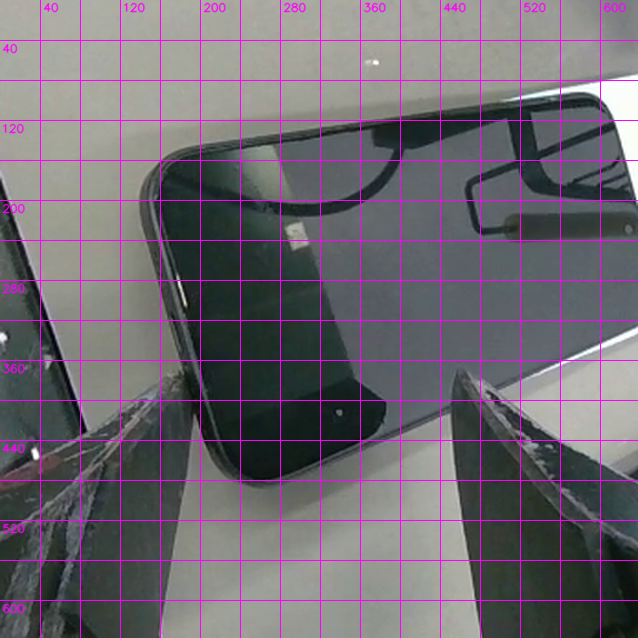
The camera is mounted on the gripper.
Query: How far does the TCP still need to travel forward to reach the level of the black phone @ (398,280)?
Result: Something like 4.4 centimeters.
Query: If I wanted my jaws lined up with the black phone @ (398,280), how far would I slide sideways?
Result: Something like 1.9 centimeters to the right.
